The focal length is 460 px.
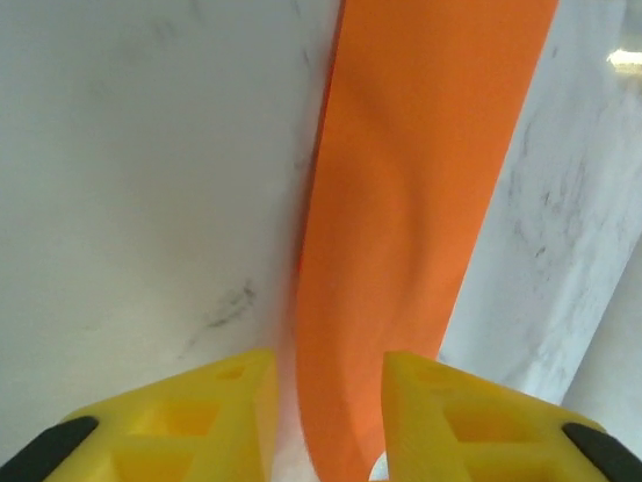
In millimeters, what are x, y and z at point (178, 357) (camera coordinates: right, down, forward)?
(-31, 25, 99)

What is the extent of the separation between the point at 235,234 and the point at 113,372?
36 mm

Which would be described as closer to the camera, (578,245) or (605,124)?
(605,124)

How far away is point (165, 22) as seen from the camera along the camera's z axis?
0.071 m

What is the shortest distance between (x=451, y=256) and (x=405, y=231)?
0.038m

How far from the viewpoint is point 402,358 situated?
0.277 ft

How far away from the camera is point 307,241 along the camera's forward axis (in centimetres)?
11.3

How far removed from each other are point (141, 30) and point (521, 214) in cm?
20.1

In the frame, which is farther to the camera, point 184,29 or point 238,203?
point 238,203

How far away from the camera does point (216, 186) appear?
9.0cm

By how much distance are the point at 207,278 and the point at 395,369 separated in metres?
0.043

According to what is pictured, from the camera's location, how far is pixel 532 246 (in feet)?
0.841

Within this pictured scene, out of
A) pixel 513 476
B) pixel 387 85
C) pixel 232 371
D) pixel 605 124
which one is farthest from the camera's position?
pixel 605 124

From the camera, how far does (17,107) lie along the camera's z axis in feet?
0.202

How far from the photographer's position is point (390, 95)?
0.374 feet

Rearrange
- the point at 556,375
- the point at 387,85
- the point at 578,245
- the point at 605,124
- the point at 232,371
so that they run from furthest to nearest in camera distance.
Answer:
the point at 556,375 → the point at 578,245 → the point at 605,124 → the point at 387,85 → the point at 232,371

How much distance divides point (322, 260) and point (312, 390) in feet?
0.141

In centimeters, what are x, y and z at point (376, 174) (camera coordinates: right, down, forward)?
(1.5, -1.8, 12.2)

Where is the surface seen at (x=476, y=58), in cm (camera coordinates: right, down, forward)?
(4.8, -5.6, 13.8)

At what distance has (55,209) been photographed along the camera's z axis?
70 mm

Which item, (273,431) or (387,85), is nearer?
(273,431)

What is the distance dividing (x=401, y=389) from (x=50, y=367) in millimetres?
60

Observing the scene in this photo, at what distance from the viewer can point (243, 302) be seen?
0.107m
